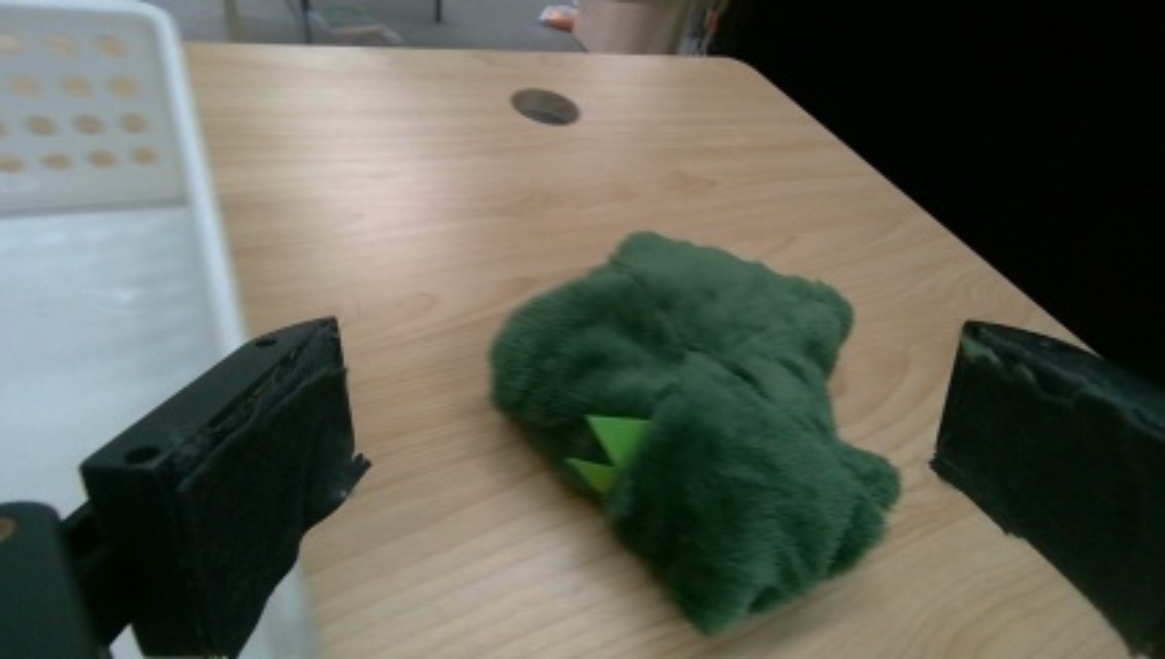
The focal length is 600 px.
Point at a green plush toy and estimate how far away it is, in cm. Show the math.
Pixel: (702, 426)
Edge pixels: (596, 270), (856, 558)
Size in pixels = sqrt((856 - 596)^2 + (558 - 270)^2) = 388 px
Actual size ≈ 13.0 cm
Depth = focal length * actual size / size in pixels = 600 * 13.0 / 388 = 20.1 cm
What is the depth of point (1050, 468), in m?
0.071
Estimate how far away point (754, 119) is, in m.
0.487
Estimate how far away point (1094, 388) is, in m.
0.066
